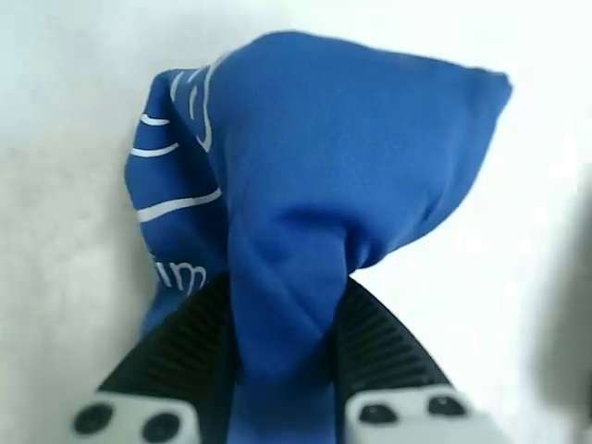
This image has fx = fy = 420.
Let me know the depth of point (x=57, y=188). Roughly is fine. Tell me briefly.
About 206mm from the camera.

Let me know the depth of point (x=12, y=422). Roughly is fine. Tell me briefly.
About 220mm from the camera.

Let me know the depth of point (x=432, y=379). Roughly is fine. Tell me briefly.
About 86mm from the camera.

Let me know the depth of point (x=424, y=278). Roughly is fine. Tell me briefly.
About 203mm from the camera.

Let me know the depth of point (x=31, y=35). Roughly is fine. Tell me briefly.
About 197mm from the camera.

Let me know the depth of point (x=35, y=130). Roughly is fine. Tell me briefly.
About 203mm from the camera.

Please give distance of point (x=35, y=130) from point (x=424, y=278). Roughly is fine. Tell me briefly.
About 202mm.

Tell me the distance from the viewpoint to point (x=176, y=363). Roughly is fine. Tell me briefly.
It's 90mm away.

